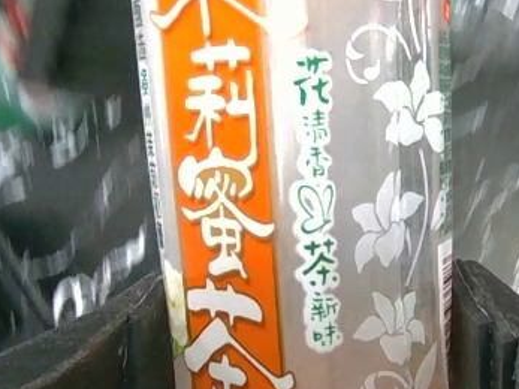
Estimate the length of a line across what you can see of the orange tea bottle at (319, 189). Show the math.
Real size ≈ 4.7 cm
Endpoints: (153, 191), (447, 188)
Size in pixels = √((447 − 153)² + (191 − 188)²) = 294 px
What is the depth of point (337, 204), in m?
0.093
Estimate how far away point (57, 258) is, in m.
0.488
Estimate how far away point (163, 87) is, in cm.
9.6
